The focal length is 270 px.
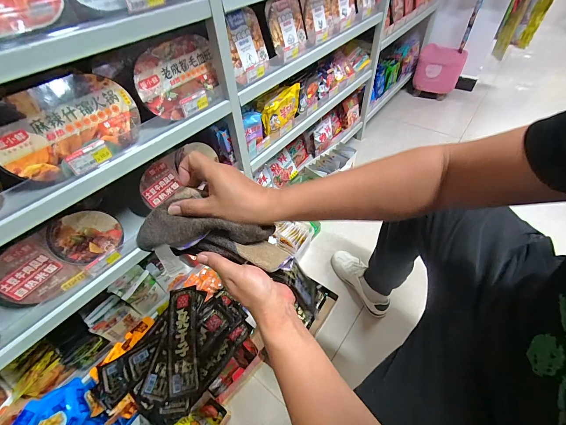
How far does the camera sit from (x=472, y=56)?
1.347 meters

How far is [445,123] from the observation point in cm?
146.8

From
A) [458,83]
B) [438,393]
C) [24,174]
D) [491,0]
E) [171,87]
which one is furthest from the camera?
[458,83]

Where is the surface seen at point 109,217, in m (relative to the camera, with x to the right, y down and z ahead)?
(-0.377, 0.011, 0.575)

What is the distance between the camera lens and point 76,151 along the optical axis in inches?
17.52

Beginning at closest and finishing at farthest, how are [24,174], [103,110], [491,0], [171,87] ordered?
[24,174]
[103,110]
[171,87]
[491,0]

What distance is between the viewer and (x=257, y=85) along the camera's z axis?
2.284 feet

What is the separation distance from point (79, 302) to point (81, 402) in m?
0.248

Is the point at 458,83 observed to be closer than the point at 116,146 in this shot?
No

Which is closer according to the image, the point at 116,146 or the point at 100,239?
the point at 116,146

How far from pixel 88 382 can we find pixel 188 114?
692 millimetres

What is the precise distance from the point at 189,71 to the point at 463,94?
1.583m

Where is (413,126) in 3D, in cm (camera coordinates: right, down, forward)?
(72.8, -47.9, 147.6)

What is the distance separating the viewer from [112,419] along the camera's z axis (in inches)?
24.29

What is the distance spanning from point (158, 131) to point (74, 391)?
0.631m

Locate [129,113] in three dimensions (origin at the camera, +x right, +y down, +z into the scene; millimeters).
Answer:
(-288, -185, 498)

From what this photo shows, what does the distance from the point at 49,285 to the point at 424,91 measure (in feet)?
6.110

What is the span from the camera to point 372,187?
13.44 inches

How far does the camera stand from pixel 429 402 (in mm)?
310

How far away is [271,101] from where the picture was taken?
0.804 m

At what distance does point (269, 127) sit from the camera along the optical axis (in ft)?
2.774

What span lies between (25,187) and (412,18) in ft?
4.655

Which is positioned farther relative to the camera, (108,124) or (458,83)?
(458,83)
